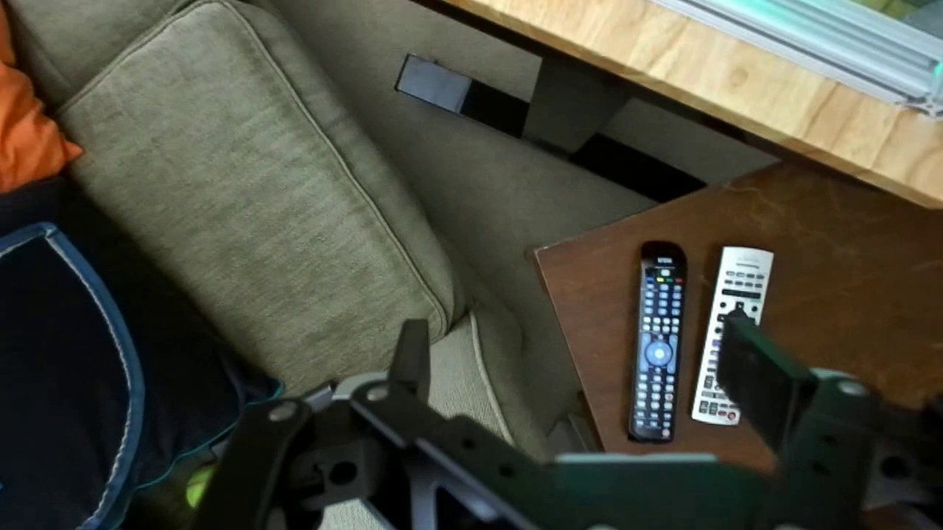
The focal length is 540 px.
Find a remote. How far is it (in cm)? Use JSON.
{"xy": [653, 398], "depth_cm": 57.3}
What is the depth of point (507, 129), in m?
1.04
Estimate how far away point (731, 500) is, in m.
0.09
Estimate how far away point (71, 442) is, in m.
0.55
